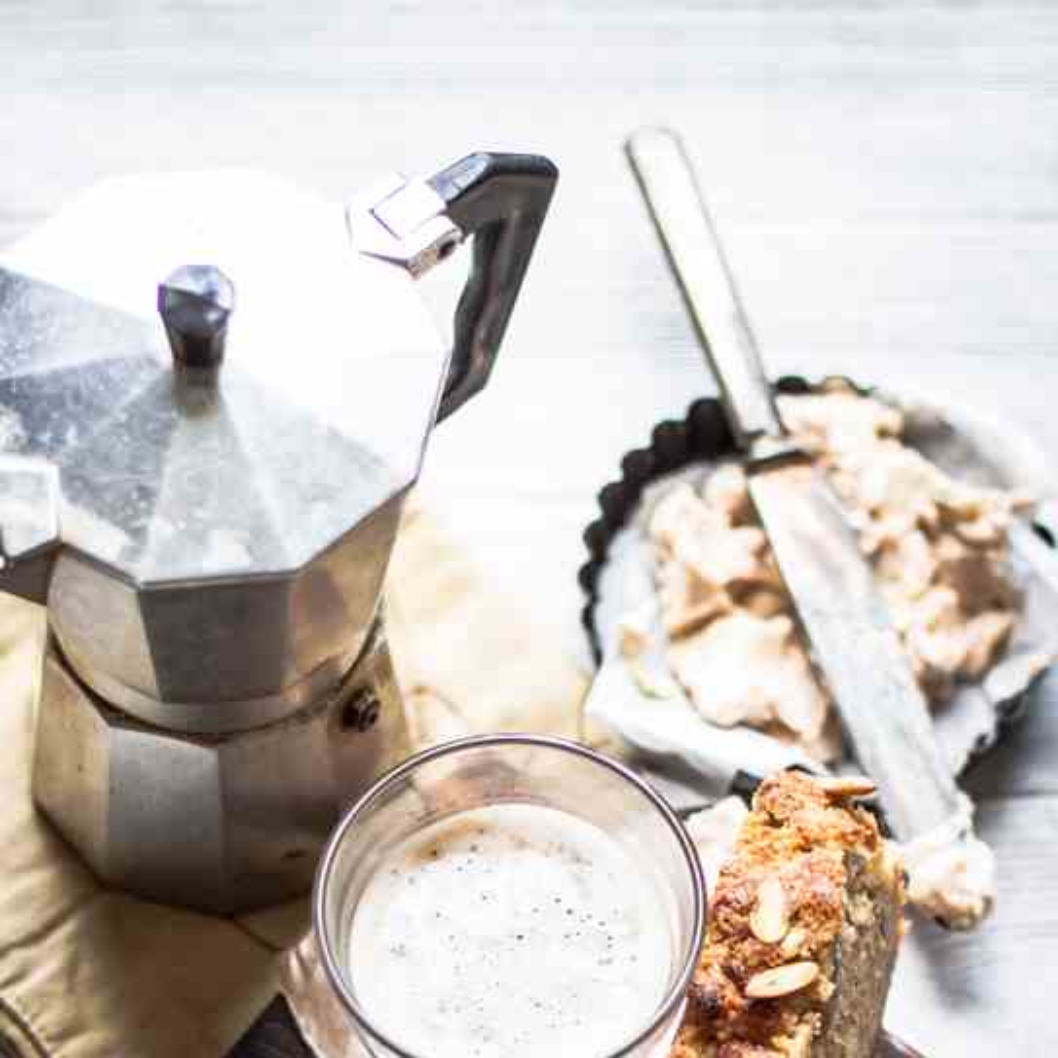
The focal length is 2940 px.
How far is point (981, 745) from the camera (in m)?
0.782
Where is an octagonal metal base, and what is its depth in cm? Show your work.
Pixel: (213, 788)
Edges: (37, 803), (404, 756)
Size in the image = √((404 − 37)² + (803 − 756)²) = 370 px
True size ≈ 9.1 cm
Depth = focal length × true size ÷ size in the image = 2940 × 9.1 ÷ 370 = 72.3 cm
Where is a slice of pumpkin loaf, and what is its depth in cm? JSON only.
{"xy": [786, 990], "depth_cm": 66.5}
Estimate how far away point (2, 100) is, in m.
0.885
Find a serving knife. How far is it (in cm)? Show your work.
Pixel: (819, 554)
Edges: (643, 133), (971, 922)
Size in the image = √((971 − 643)² + (922 − 133)²) = 854 px
True size ≈ 22.8 cm
Depth = focal length × true size ÷ size in the image = 2940 × 22.8 ÷ 854 = 78.5 cm
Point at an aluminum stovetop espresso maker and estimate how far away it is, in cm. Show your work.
Pixel: (223, 493)
Edges: (135, 891), (287, 184)
Size in the image = √((287 − 135)² + (891 − 184)²) = 723 px
True size ≈ 15.8 cm
Depth = focal length × true size ÷ size in the image = 2940 × 15.8 ÷ 723 = 64.2 cm
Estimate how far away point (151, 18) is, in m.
0.903
